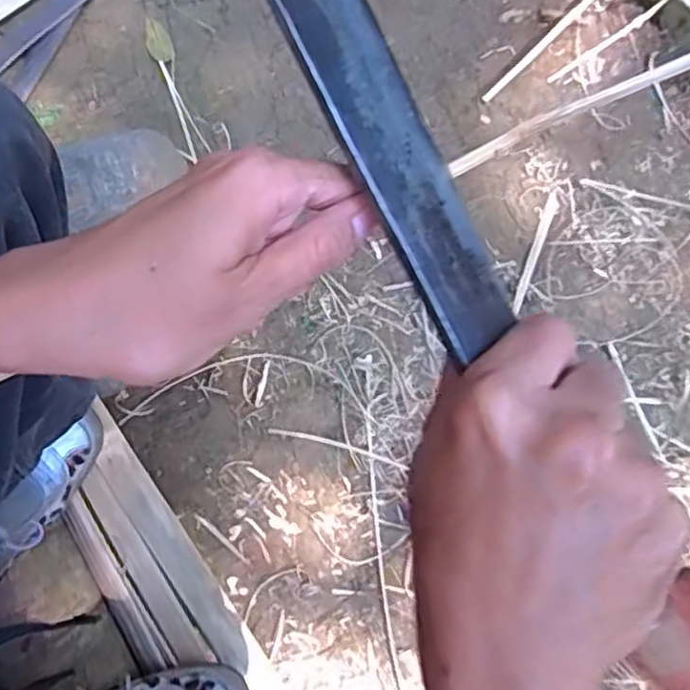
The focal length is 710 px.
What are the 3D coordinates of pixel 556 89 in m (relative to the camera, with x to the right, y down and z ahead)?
(0.311, -0.388, 1.089)

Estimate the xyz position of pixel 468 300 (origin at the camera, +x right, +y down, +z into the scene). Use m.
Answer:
(0.039, -0.016, 0.241)

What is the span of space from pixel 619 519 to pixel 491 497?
34mm

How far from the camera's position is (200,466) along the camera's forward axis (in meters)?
0.913

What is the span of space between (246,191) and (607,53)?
3.462ft

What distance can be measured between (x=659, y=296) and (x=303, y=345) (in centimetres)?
51.0

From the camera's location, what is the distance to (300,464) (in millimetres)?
940

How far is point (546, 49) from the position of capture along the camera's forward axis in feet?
3.492

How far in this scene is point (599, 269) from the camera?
1.060 m

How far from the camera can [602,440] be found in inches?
8.31

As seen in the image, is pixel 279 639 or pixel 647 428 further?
pixel 647 428

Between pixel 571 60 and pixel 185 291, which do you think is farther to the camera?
pixel 571 60

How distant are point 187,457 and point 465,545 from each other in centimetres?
72.8

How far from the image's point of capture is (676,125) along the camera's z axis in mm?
1114

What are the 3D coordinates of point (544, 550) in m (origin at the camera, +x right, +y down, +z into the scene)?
(0.054, 0.057, 0.216)

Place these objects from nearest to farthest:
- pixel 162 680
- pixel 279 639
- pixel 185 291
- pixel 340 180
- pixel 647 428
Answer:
pixel 185 291 < pixel 340 180 < pixel 162 680 < pixel 279 639 < pixel 647 428

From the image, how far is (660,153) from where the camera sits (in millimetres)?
1097

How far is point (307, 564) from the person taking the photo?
3.043 feet

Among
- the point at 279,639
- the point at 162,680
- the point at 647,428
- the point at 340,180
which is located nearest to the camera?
the point at 340,180

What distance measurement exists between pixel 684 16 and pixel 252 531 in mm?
946

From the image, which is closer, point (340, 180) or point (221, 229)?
point (221, 229)

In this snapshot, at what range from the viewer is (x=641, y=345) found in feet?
3.470

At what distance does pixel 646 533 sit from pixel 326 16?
181 millimetres
